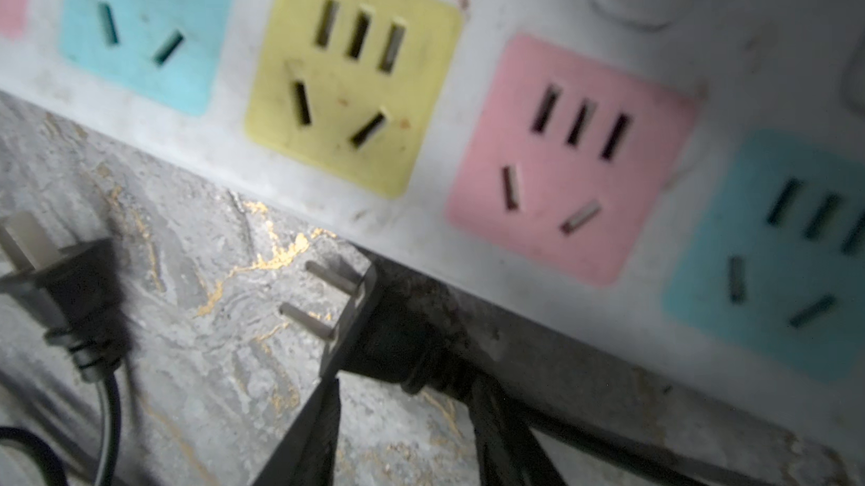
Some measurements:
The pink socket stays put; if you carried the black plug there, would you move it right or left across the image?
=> Right
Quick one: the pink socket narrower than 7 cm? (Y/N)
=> Y
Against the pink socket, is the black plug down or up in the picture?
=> Down
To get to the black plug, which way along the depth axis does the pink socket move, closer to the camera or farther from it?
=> Farther
